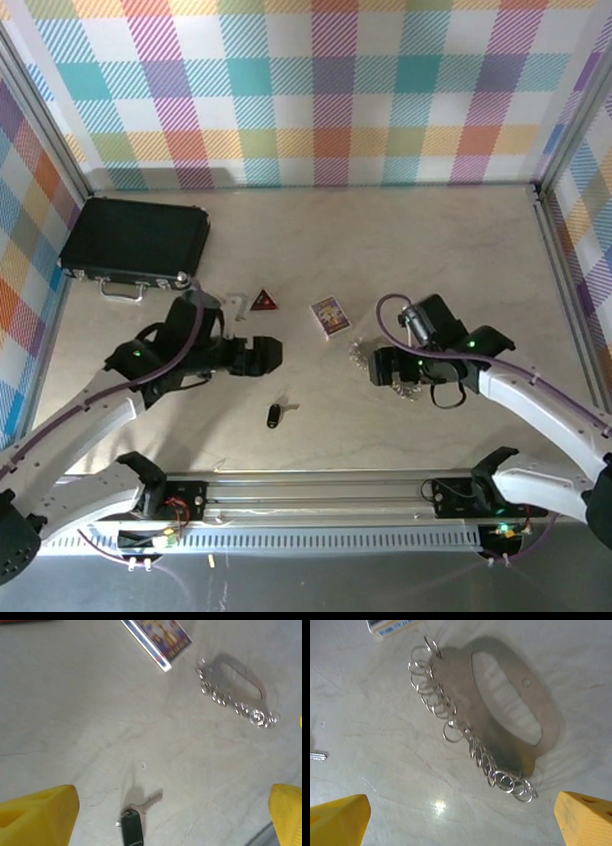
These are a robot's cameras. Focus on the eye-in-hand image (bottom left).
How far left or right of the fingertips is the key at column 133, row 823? 0.042 meters left
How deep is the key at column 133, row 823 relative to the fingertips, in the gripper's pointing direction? approximately 0.090 meters
